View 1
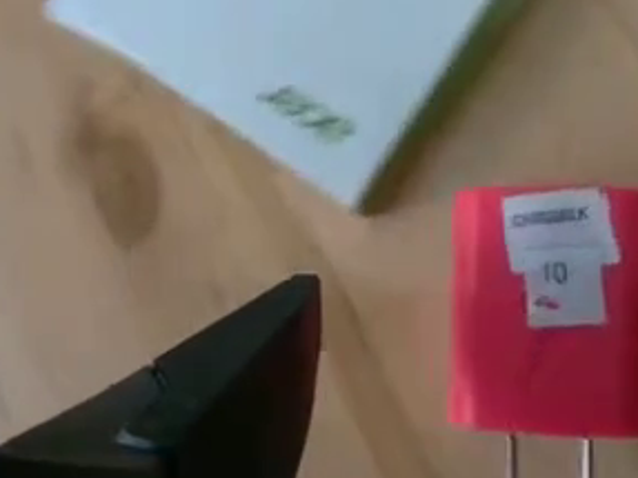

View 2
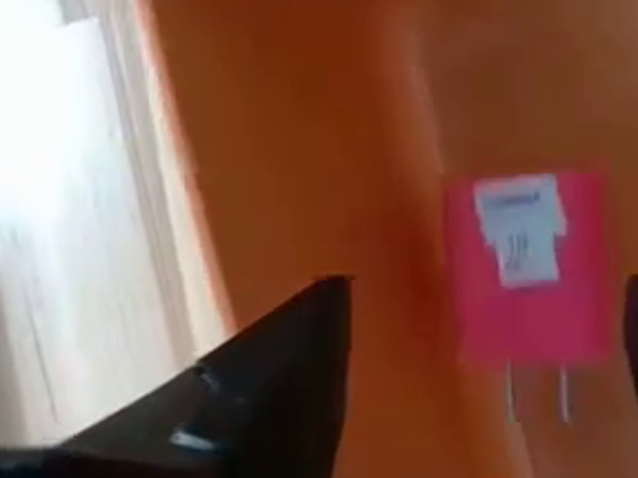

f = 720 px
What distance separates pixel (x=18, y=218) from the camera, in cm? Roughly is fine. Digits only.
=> 25
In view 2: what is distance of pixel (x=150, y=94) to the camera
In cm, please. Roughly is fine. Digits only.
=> 22
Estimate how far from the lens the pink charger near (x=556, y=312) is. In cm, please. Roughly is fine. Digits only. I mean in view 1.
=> 10
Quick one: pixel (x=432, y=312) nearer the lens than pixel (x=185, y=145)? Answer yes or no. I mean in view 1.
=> Yes
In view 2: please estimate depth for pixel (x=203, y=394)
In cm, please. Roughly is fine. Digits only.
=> 7
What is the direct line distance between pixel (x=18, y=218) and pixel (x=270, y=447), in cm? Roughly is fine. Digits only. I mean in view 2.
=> 20
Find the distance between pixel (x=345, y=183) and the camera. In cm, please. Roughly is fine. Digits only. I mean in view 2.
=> 16
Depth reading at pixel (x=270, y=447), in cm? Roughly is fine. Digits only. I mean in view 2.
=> 7
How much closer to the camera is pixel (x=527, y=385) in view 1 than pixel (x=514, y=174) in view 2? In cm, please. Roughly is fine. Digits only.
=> 6
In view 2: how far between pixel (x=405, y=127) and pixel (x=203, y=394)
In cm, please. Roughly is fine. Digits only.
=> 12
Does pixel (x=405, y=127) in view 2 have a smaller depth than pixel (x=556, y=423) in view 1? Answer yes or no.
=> No
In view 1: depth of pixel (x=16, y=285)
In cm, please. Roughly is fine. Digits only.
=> 18
